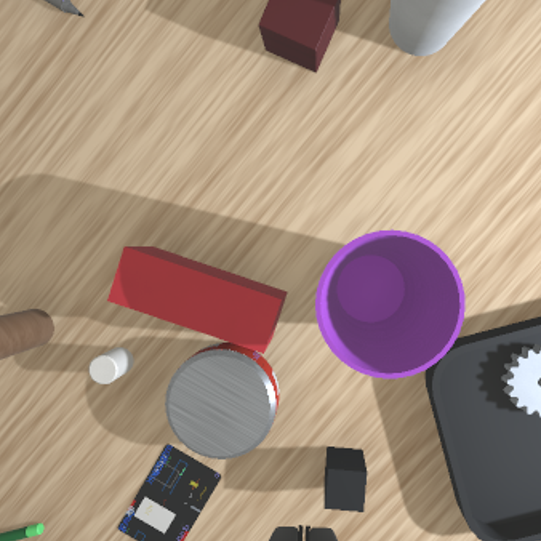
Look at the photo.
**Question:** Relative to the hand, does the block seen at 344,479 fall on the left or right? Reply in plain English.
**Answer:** The lateral correction needed for the block seen at 344,479 is to the right.

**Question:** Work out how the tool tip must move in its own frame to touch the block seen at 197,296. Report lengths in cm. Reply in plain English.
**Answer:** Measured from the fingertips in the gripper frame, the block seen at 197,296 lies 7.7 centimetres left, 5.0 centimetres up and 19.5 centimetres forward.

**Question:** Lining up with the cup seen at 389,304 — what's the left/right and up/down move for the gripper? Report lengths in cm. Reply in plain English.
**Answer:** Centering the claw on the cup seen at 389,304 means moving it 6.5 centimetres right and 3.9 centimetres up.

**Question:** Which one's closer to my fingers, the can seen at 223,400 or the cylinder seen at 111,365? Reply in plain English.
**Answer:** Looking at the can seen at 223,400 and the cylinder seen at 111,365, the one closer to the robot's fingers is the can.

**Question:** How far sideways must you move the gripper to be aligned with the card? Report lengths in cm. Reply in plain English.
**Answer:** The side offset from the fingertips to the card works out to 11.8 centimetres left.

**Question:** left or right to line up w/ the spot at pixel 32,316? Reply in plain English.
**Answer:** The lateral correction needed for the spot at pixel 32,316 is to the left.

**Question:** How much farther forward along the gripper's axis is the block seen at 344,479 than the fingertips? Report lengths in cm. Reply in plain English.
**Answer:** The block seen at 344,479 lies ahead of the gripper tips, along the gripper axis, by 21.0 centimetres.

